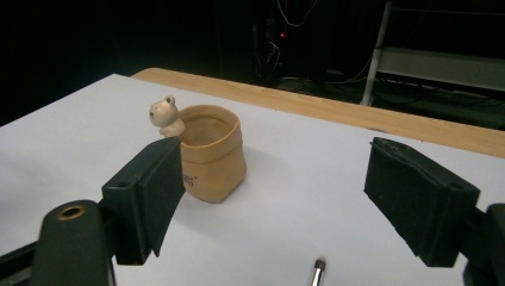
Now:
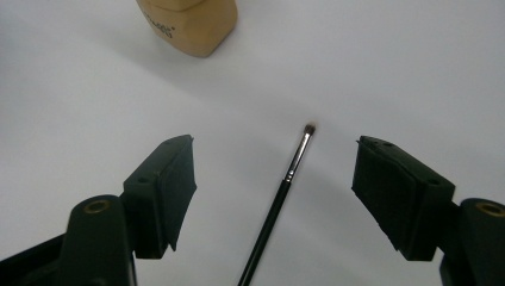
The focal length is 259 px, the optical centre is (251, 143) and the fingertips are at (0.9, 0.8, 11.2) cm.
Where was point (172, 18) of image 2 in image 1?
[196, 169]
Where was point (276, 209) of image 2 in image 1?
out of view
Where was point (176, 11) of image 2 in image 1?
[201, 163]
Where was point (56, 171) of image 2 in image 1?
out of view
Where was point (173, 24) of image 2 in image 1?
[196, 174]
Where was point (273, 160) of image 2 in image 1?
out of view
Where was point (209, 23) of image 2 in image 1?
[225, 173]
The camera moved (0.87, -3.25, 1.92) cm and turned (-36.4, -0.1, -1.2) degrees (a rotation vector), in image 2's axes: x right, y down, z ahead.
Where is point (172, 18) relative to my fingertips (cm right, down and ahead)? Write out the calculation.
Same point in image 1: (196, 169)
Lens distortion: small
With the camera's turn undone = (196, 169) rotated by (36.4, 0.1, 1.2) degrees = (189, -12)
Shift in y = -12 − 18 = -30 px
Pixels from centre = -12 − 143 = -155 px
Depth = (focal length × move down − pixels from centre × move ahead) / shift = (259 × (-3.25) − (-155) × 1.92) / (-30) = (-841.75 − (-297.6)) / (-30) = -544.15 / (-30) = 18.1 cm
Right of the camera = (x − centre x) × depth / focal length = (172 − 251) × 18.1 / 259 = -5.5 cm
Down from the camera = (y − centre y) × depth / focal length = (18 − 143) × 18.1 / 259 = -8.7 cm
From the fingertips = (right, down, depth) − fingertips = (-5.5, -8.7, 18.1) − (0.9, 0.8, 11.2) = (-6.4, -9.5, 6.9) cm
Between the fingers? no
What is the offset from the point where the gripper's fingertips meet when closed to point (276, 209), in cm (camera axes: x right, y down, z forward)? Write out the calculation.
Same point in image 1: out of view, so can't triangulate
Depth by eye ≈ 19.3 cm
Right of the camera = (x − centre x) × depth / focal length = (276 − 251) × 19.3 / 259 = 1.9 cm
Down from the camera = (y − centre y) × depth / focal length = (209 − 143) × 19.3 / 259 = 4.9 cm
From the fingertips = (right, down, depth) − fingertips = (1.9, 4.9, 19.3) − (0.9, 0.8, 11.2) = (1.0, 4.1, 8.1) cm
Between the fingers? no
